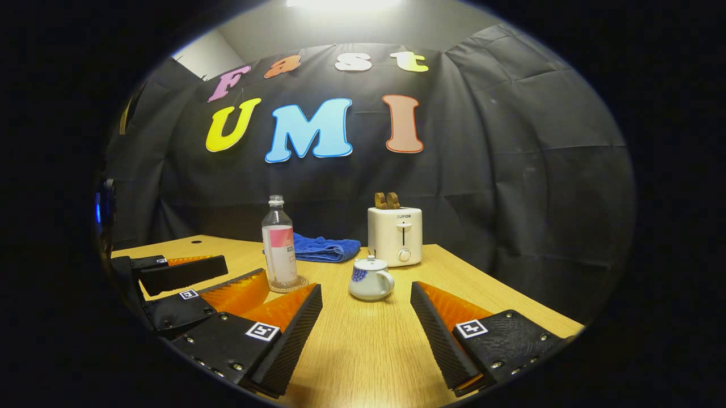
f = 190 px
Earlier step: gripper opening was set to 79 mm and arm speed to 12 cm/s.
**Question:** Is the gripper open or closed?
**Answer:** It is open.

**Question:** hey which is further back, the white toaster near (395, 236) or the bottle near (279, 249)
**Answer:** The white toaster.

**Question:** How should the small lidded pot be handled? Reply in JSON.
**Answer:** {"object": "small lidded pot", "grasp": "by the handle or around the body", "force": "gentle", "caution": "keep it upright so the lid stays on"}

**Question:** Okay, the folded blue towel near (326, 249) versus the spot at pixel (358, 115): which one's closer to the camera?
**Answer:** The folded blue towel near (326, 249).

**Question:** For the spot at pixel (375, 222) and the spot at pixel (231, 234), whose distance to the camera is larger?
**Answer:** The spot at pixel (231, 234).

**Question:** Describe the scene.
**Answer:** A wooden table holds several household items, including a bottle on a woven coaster, a small lidded pot, a blue cloth and a white toaster with bread in it. Black fabric hangs behind the table, with colourful letters spelling "Fast UMI". Black and orange gripper fingers reach in from the lower edges of the view.

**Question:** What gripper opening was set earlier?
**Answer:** The gripper opening was set to 79 mm.

